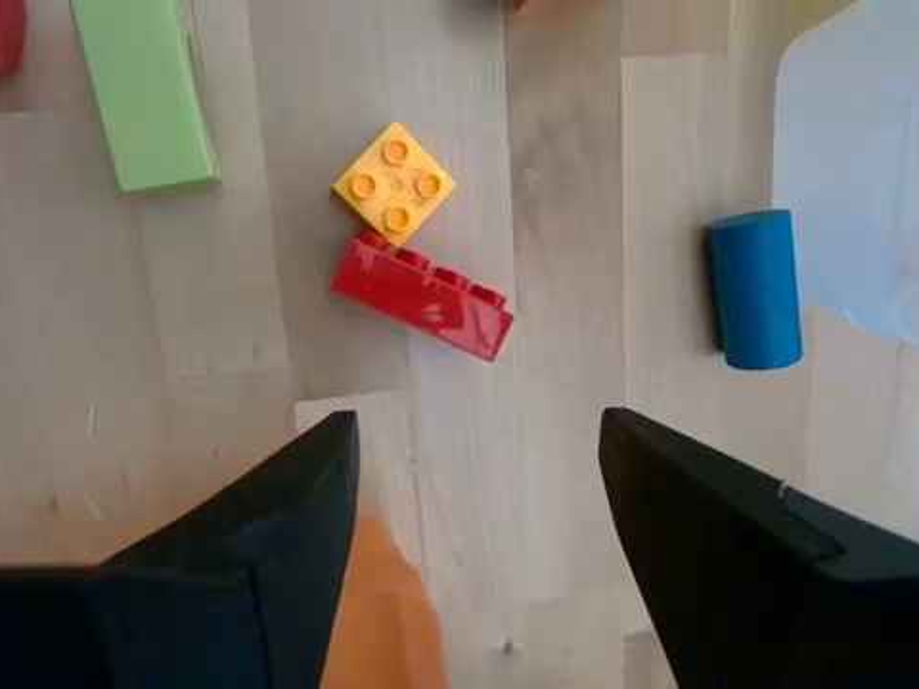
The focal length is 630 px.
What's the grasp width for the yellow brick at (393,182)? No need to be exact.
0.03 meters

Give me the direct distance from the red brick at (422,299) to the yellow brick at (393,182). No need to be exact.
0.04 meters

